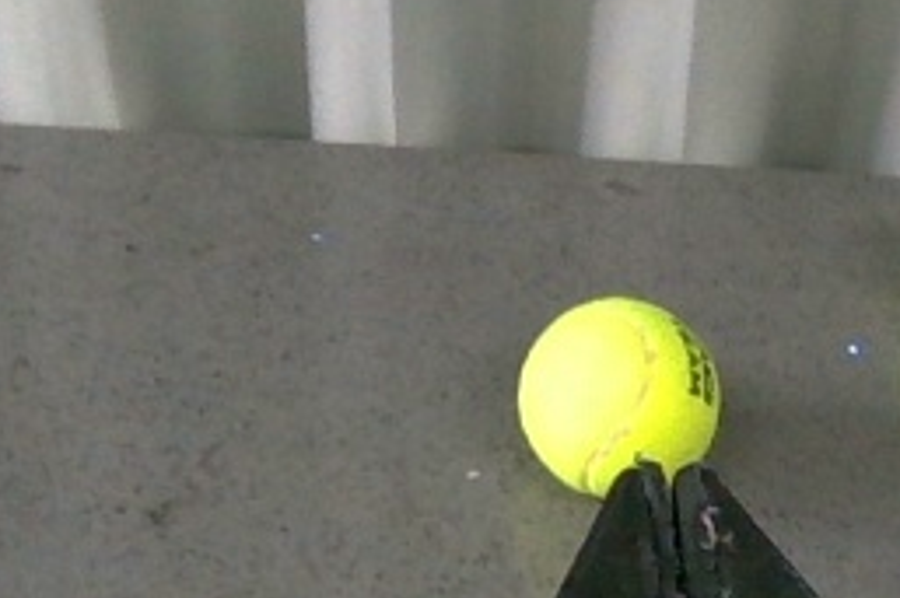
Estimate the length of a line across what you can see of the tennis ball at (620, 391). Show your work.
Physical size ≈ 6.5 cm
Edges: (521, 421), (712, 364)
Size in pixels = √((712 − 521)² + (421 − 364)²) = 199 px
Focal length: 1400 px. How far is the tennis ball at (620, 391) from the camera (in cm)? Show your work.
Distance from the camera = focal length × physical size / size in pixels = 1400 × 6.5 / 199 = 45.7 cm
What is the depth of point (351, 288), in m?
0.57
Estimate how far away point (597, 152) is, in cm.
68.6
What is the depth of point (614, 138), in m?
0.68
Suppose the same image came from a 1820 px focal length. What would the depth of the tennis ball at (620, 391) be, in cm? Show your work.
Distance from the camera = focal length × physical size / size in pixels = 1820 × 6.5 / 199 = 59.4 cm
